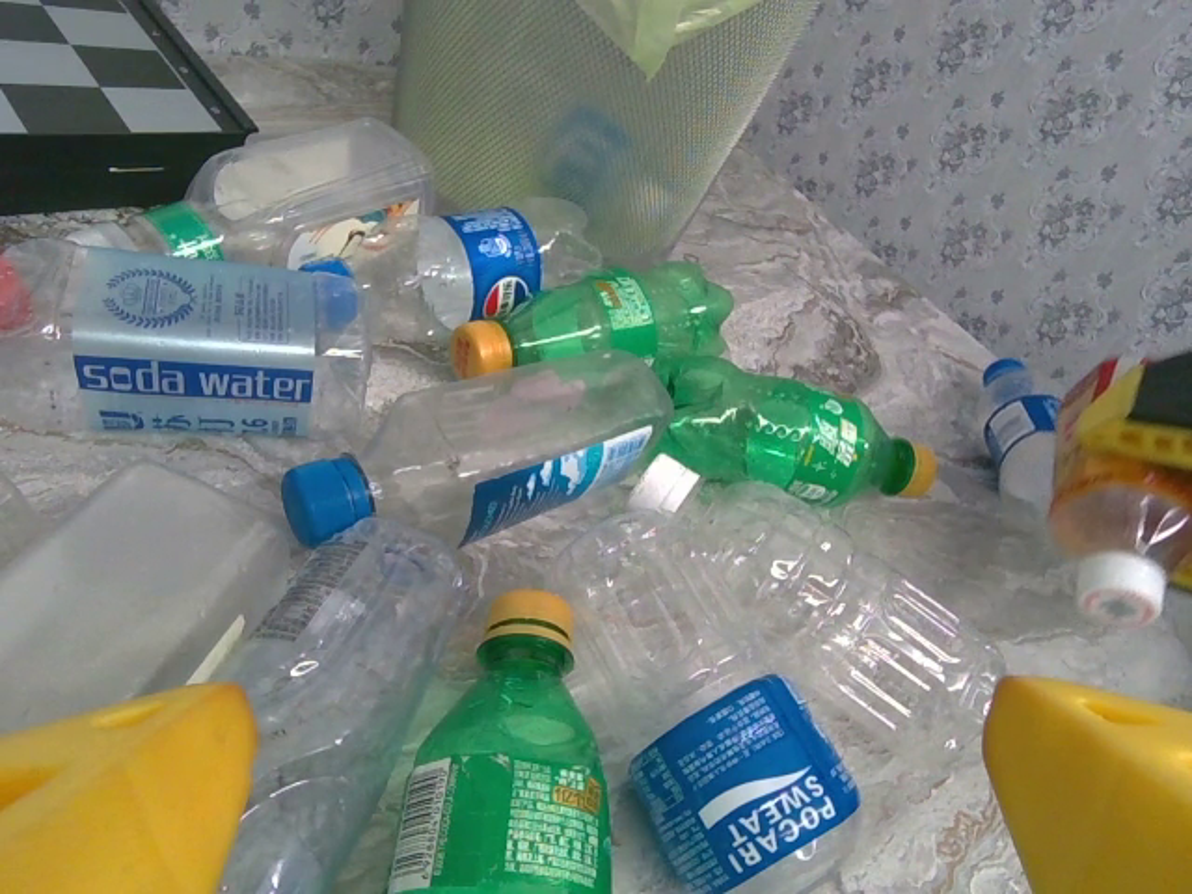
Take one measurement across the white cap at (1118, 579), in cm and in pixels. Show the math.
Real span ~ 3.2 cm
Endpoints: (1111, 624), (1124, 551)
Apparent span = sqrt((1124 - 1111)**2 + (624 - 551)**2) = 74 px
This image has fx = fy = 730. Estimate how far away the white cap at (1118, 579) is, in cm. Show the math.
Depth = focal length * real span / apparent span = 730 * 3.2 / 74 = 31.6 cm
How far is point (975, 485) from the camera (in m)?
0.475
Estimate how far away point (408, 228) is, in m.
0.351
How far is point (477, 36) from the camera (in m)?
0.367
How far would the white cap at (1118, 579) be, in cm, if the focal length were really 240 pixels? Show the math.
Depth = focal length * real span / apparent span = 240 * 3.2 / 74 = 10.4 cm
